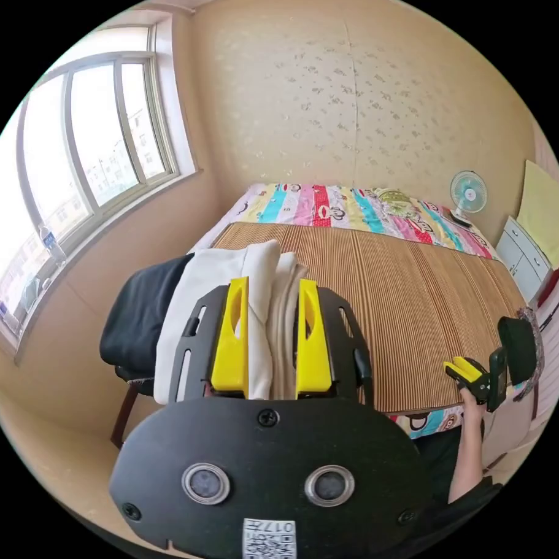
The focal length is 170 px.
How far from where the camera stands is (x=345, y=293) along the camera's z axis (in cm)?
59.6

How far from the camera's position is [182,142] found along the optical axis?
1.105m

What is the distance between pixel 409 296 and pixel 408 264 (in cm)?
20.8

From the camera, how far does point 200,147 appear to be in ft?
4.172

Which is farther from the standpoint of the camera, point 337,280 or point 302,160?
point 302,160

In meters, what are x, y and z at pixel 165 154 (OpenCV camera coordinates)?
(-1.061, -1.190, 1.167)

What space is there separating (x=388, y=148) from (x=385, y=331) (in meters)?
1.482

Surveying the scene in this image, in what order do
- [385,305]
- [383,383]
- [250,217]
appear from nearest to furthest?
[383,383] → [385,305] → [250,217]

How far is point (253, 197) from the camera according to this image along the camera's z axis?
1305 mm

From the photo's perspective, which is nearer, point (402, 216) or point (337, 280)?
point (337, 280)

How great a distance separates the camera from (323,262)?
2.355ft

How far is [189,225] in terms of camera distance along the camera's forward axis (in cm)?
135.4

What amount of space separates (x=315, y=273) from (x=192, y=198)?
1.309 m

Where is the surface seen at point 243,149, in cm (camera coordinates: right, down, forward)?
(-32.6, -122.2, 134.4)

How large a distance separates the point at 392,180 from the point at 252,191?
125.6 centimetres

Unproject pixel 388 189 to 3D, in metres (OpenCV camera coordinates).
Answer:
(0.911, -0.756, 1.176)

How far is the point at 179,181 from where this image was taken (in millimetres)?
1143

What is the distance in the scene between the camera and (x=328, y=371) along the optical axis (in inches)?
2.60

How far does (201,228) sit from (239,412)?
67.46 inches

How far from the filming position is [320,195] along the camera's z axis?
1253 mm

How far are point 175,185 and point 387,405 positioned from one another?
1.728m

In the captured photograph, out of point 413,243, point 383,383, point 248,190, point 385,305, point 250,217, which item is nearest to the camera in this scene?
point 383,383

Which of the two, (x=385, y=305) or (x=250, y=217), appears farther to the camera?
(x=250, y=217)
